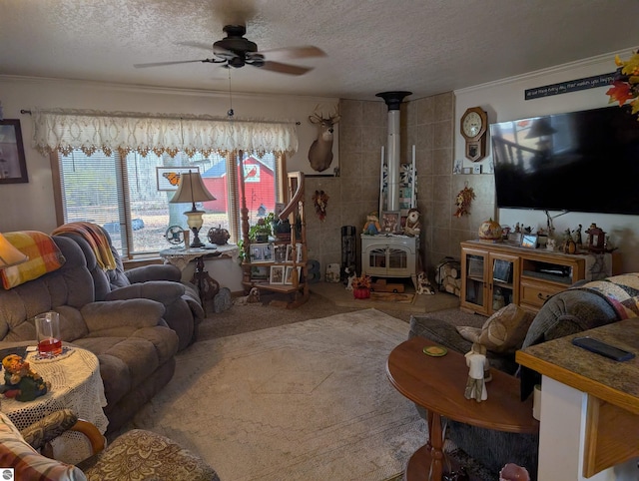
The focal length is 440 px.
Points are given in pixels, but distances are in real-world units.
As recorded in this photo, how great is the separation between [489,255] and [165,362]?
3.06 m

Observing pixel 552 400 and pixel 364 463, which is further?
pixel 364 463

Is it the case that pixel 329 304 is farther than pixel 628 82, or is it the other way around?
pixel 329 304

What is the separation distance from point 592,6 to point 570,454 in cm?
256

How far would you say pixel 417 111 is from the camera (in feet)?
18.2

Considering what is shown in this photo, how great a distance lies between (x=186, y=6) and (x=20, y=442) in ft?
7.39

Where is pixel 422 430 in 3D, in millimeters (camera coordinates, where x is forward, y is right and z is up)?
(2414, 570, -1050)

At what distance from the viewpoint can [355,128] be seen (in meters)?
5.64

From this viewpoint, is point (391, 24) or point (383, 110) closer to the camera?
point (391, 24)

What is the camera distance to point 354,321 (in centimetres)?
424

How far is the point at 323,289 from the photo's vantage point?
5.32 m

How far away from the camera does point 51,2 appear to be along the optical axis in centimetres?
233

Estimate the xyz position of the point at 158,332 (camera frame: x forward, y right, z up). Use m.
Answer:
(2.87, -1.06, -0.60)

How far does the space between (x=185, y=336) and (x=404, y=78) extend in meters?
3.18

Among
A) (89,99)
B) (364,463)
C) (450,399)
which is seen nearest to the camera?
(450,399)

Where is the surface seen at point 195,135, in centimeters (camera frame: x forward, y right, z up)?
(471, -134, 113)

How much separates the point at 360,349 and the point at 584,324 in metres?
2.12

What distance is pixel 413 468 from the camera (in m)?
1.97

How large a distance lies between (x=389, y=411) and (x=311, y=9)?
240cm

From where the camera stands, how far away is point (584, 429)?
1179 millimetres

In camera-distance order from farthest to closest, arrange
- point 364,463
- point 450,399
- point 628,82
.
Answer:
point 364,463, point 450,399, point 628,82

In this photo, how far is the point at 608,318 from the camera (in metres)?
1.64

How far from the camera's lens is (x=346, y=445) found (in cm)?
229
